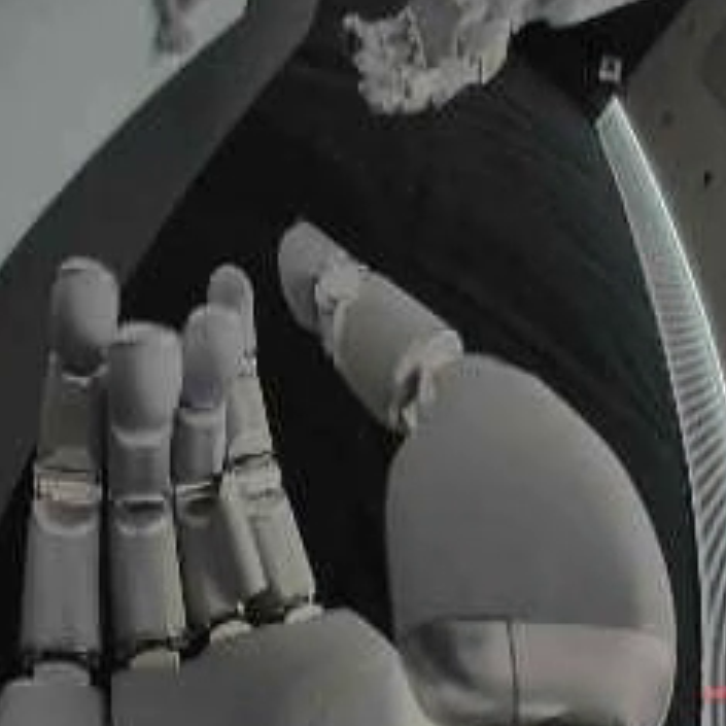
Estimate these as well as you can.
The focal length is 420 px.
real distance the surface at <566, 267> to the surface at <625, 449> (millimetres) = 573
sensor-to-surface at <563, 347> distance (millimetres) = 1209
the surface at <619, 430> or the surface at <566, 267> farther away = surface at <566, 267>
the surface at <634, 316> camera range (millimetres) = 1576
